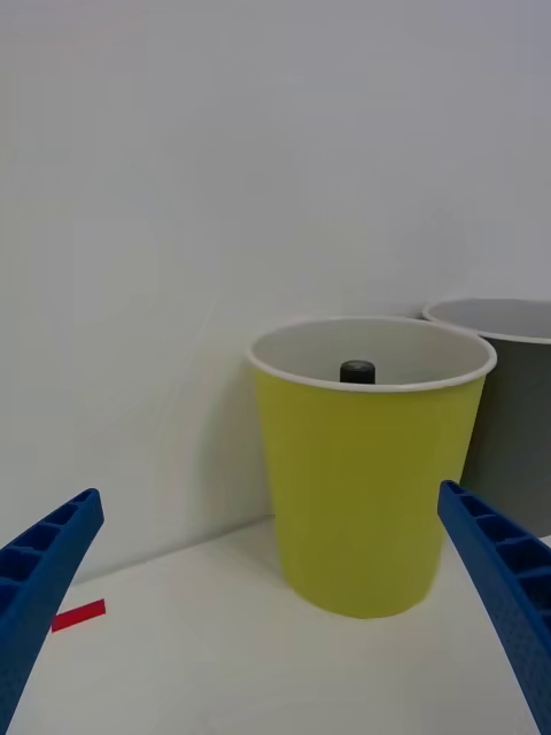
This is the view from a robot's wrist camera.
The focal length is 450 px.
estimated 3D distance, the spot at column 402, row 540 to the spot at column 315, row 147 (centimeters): 36.7
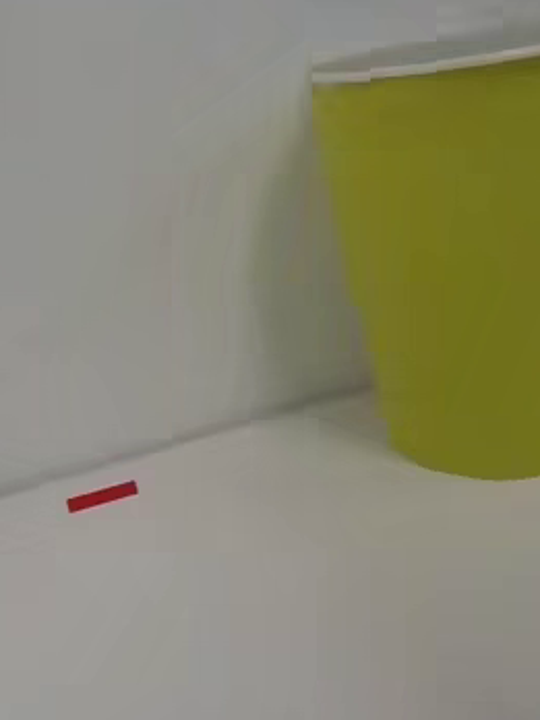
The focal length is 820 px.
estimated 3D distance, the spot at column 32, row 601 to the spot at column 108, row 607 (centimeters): 4.8
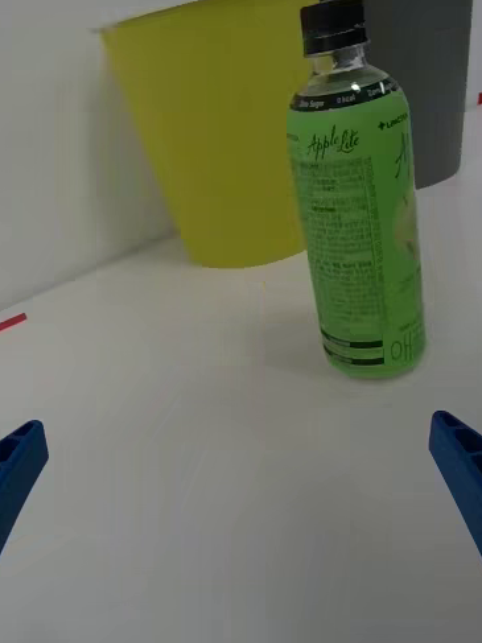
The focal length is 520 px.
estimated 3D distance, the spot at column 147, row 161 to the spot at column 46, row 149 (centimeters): 10.6
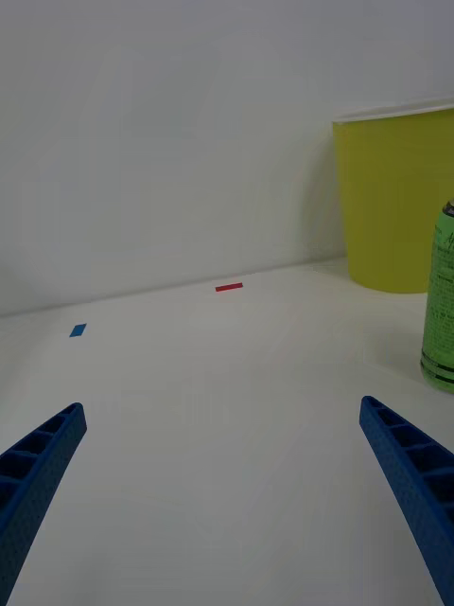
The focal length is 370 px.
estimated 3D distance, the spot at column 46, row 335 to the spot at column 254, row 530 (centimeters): 45.2
